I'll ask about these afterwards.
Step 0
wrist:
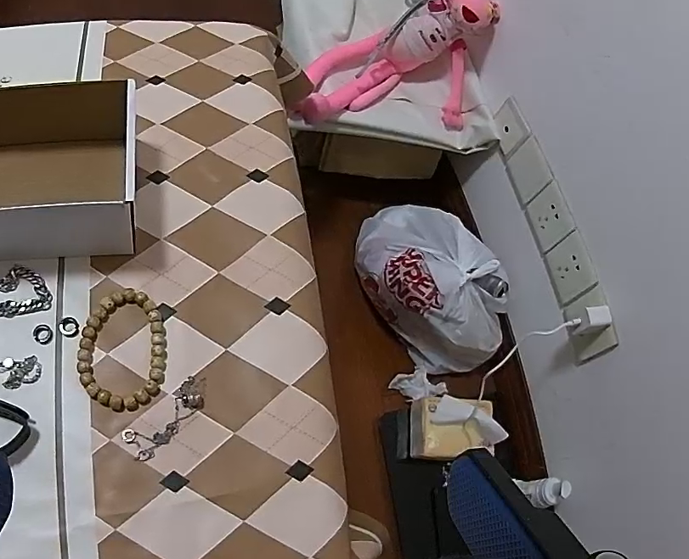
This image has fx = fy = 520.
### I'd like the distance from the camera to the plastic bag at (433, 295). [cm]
approximately 76.5cm

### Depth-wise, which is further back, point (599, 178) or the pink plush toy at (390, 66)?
the pink plush toy at (390, 66)

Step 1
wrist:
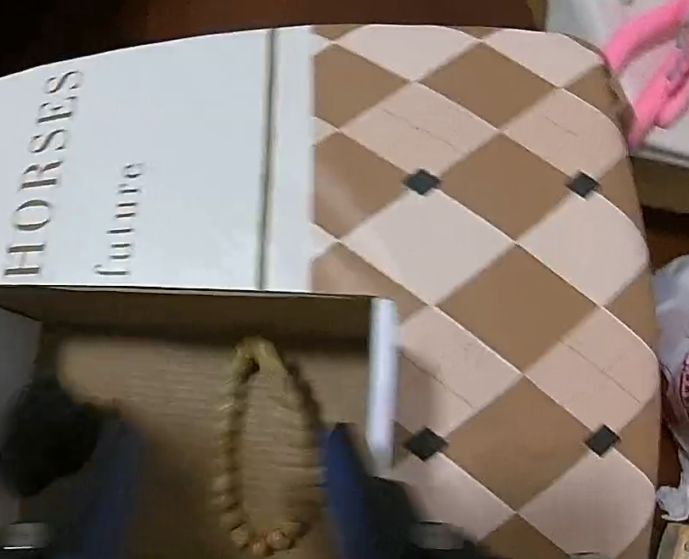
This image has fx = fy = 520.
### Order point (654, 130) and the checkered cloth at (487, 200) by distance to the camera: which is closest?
the checkered cloth at (487, 200)

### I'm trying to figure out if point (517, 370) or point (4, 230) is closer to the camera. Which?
point (517, 370)

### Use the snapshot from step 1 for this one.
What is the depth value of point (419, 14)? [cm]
approximately 84.8cm

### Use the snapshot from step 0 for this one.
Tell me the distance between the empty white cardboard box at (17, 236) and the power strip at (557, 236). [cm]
approximately 73.7cm

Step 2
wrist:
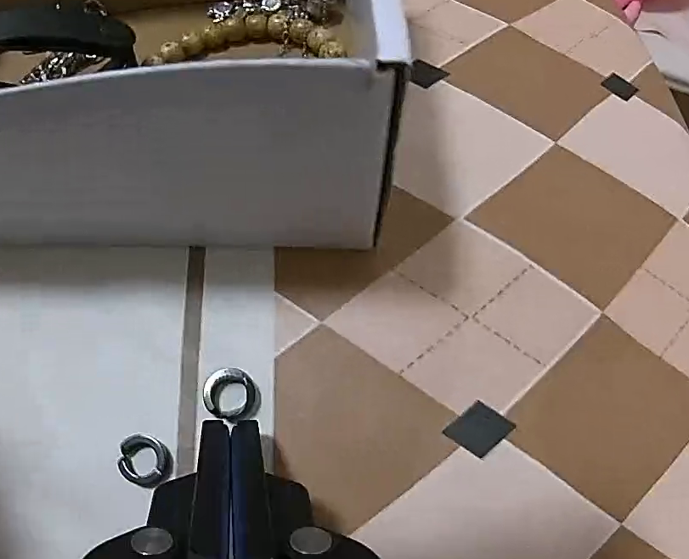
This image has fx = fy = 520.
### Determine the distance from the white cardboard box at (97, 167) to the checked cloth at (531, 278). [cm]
approximately 11.9cm

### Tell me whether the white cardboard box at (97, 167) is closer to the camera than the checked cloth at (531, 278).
yes

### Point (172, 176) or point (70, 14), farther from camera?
point (70, 14)

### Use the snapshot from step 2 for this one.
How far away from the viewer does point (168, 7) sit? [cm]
approximately 18.8cm

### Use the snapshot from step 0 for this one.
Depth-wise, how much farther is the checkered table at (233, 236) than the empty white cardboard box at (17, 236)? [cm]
approximately 9.2cm

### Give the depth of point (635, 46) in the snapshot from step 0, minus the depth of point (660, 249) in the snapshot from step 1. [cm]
-9.3cm

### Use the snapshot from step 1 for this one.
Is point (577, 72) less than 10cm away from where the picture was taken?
no

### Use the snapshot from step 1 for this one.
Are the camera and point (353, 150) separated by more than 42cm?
no

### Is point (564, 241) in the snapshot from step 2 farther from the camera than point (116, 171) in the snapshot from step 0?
no

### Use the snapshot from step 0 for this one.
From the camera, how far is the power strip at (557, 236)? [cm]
approximately 78.4cm

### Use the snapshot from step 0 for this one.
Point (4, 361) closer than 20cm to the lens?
no

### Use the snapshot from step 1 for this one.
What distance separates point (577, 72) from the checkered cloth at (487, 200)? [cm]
approximately 10.7cm

